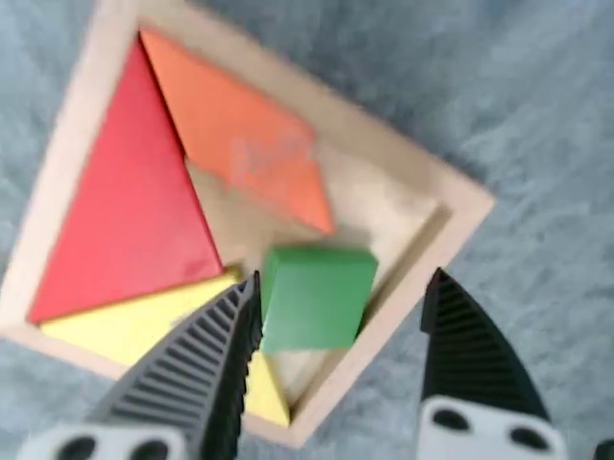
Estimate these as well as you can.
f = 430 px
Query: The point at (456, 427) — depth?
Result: It's roughly 7 centimeters from the lens.
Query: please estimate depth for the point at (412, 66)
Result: Around 12 centimeters.
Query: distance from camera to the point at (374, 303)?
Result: Maybe 15 centimeters.
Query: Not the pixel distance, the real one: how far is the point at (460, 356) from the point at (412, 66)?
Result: Roughly 8 centimeters in a straight line.
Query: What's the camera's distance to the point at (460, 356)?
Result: It's roughly 9 centimeters from the lens.
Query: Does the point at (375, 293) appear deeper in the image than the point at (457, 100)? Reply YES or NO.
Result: YES
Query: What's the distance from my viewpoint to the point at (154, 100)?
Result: Close to 12 centimeters.
